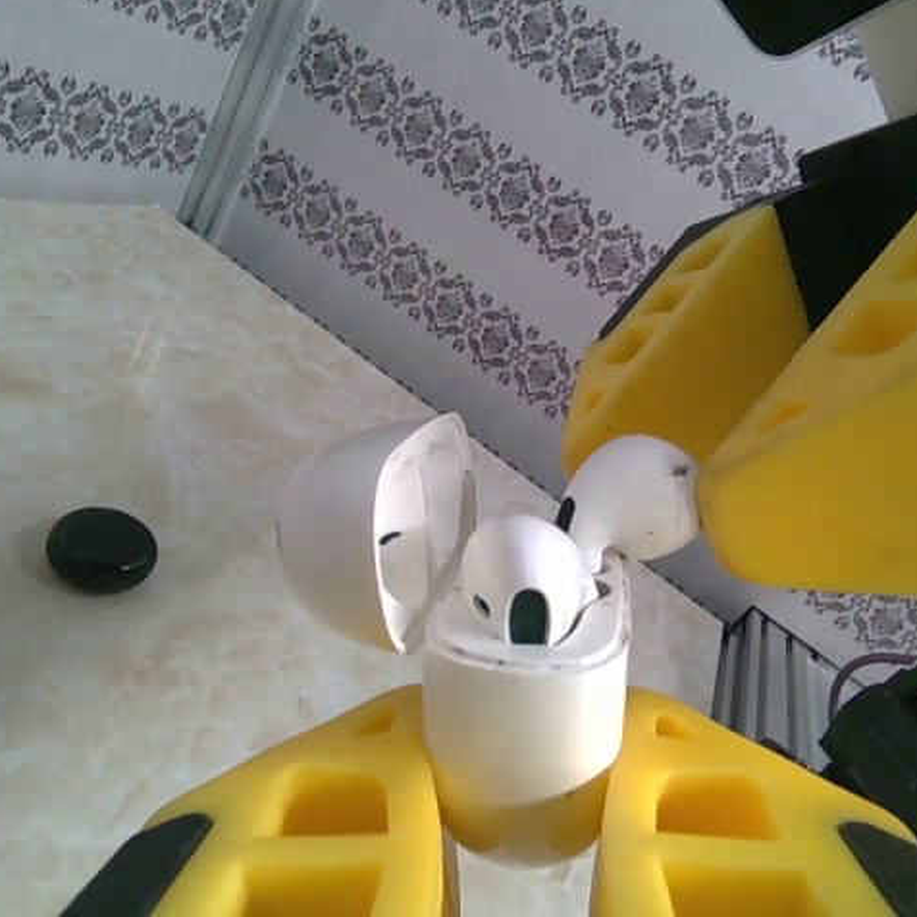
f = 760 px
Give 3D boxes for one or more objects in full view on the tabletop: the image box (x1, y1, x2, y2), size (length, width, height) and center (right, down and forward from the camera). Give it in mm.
black round stone: [46, 507, 158, 595], [46, 38, 20], [-174, 49, 381] mm

